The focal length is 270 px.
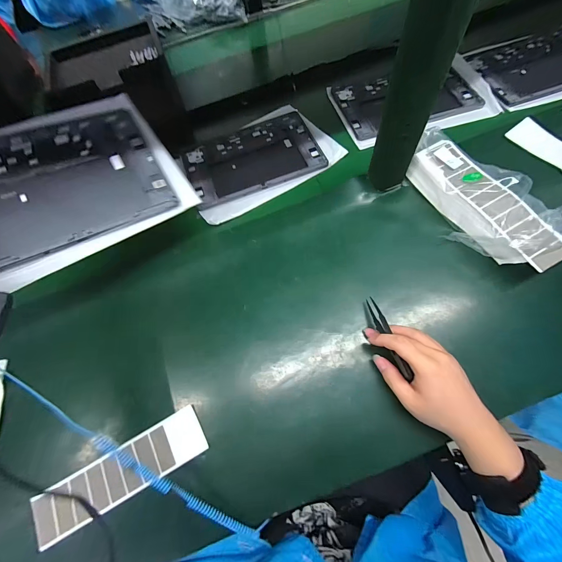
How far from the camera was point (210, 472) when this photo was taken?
1.064 ft

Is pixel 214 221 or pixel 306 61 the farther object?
pixel 306 61

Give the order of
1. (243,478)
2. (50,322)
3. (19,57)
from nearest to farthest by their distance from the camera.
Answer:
(243,478) → (50,322) → (19,57)

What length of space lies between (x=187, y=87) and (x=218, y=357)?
2.920ft

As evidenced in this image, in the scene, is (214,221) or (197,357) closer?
(197,357)

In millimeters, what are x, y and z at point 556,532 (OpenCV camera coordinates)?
(254, 233, 249)

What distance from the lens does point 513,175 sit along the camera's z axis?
0.367m

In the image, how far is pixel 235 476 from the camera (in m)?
0.323

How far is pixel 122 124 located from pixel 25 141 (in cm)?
11.7

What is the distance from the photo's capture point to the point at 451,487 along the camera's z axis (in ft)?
1.034

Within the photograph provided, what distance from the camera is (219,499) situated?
1.034 ft

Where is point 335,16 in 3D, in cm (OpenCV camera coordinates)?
(15.0, -73.0, 74.3)

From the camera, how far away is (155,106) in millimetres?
693

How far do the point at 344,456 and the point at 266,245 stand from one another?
0.306 metres

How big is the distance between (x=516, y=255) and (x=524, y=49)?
1.786 ft

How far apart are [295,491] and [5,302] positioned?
1.263 feet

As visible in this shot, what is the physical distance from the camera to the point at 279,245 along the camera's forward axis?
0.428m

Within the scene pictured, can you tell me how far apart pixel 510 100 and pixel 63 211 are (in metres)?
0.784

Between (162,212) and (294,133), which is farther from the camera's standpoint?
(294,133)

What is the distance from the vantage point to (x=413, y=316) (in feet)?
1.223

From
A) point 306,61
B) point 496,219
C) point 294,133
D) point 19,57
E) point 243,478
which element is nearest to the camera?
point 243,478

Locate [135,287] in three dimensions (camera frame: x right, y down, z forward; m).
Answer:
(-0.228, 0.010, 0.419)

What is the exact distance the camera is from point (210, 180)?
50.5cm
